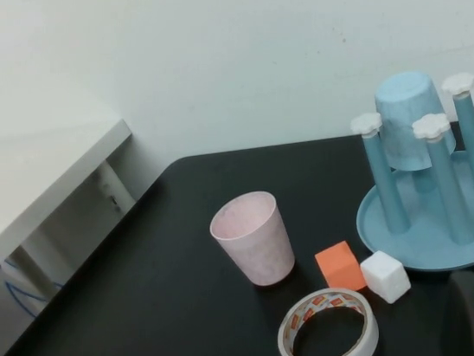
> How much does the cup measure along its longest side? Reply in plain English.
Approximately 9.9 centimeters.
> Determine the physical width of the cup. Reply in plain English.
6.5 centimeters wide.
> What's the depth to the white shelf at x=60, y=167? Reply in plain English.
90.5 centimeters from the camera.
